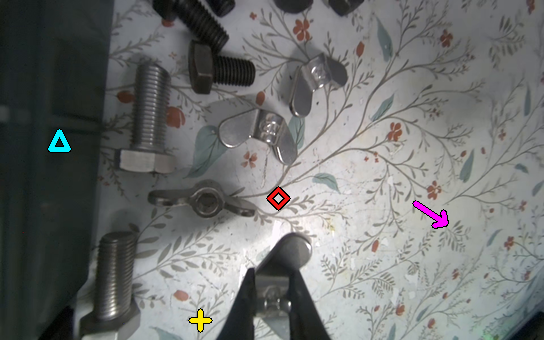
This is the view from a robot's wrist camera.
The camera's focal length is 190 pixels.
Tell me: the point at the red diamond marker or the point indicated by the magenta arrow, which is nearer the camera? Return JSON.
{"value": "point at the red diamond marker"}
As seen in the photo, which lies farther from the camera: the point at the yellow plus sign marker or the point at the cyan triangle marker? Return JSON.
{"value": "point at the yellow plus sign marker"}
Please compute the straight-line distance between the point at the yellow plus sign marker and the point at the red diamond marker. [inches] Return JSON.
{"value_in": 3.7}
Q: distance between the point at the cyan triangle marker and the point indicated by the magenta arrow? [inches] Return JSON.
{"value_in": 11.5}
